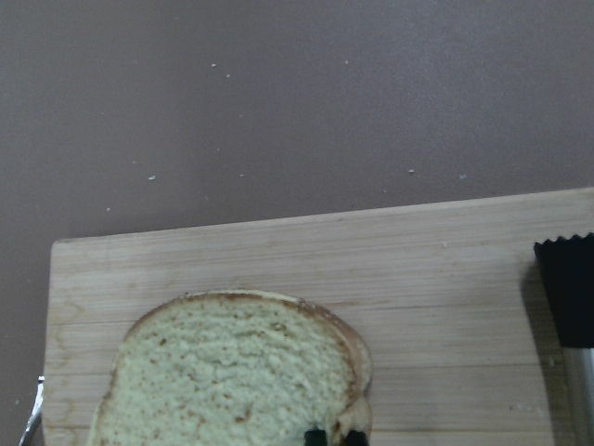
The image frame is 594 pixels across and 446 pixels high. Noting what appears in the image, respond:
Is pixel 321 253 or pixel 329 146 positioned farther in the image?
pixel 329 146

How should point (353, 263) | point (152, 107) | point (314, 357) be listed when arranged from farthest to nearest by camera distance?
point (152, 107) → point (353, 263) → point (314, 357)

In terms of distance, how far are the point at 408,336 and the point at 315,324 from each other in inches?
1.62

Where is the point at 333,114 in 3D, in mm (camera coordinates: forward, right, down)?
(214, 18, -53)

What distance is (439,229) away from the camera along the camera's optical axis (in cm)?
17.3

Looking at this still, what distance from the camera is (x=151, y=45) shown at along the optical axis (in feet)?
0.809

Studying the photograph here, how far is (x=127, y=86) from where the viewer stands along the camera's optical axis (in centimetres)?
24.4

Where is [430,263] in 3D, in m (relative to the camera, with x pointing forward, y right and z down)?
(0.171, 0.053, 0.017)

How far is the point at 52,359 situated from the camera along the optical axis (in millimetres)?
197

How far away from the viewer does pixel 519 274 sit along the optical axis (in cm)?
16.4

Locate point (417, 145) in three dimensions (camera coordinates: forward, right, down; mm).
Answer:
(201, 56, -36)

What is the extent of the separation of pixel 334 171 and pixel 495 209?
7.4 centimetres

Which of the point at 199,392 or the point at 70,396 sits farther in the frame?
the point at 70,396

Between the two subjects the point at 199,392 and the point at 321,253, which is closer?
the point at 199,392

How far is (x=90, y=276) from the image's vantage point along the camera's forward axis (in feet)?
0.663

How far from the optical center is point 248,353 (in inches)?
5.94

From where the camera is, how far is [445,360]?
163 millimetres

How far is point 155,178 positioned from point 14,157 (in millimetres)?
95

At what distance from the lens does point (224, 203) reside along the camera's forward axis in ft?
0.708

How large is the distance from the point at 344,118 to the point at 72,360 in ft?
0.560

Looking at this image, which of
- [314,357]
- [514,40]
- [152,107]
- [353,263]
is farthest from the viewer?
[152,107]

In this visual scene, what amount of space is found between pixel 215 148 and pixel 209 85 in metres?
0.037

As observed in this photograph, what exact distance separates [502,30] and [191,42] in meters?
0.162
